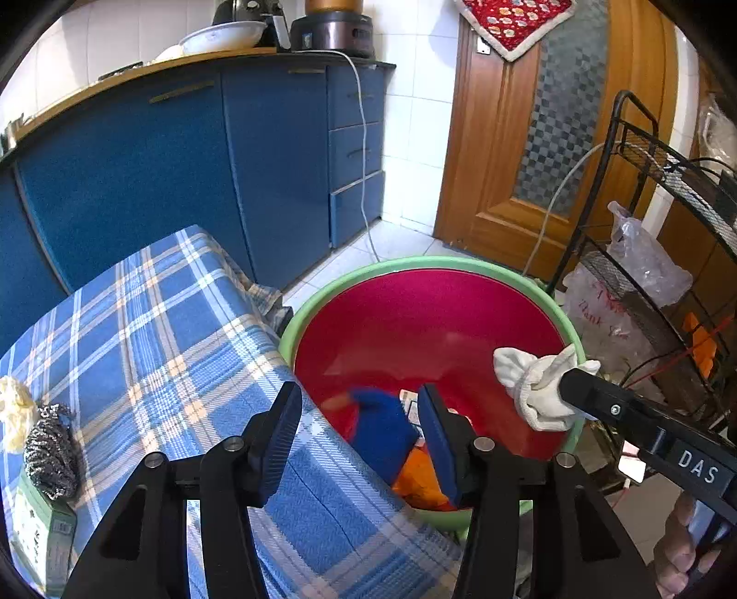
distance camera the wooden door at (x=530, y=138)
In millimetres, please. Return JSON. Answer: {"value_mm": 743}
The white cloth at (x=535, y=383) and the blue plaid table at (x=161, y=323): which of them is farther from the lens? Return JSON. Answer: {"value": "blue plaid table"}
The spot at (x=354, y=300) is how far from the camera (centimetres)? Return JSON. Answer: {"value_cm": 27.5}
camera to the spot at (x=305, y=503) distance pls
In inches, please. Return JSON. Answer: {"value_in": 4.3}
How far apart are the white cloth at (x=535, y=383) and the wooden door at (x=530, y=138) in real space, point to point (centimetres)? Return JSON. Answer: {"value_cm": 104.3}
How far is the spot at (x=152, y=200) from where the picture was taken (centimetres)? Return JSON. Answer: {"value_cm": 42.5}
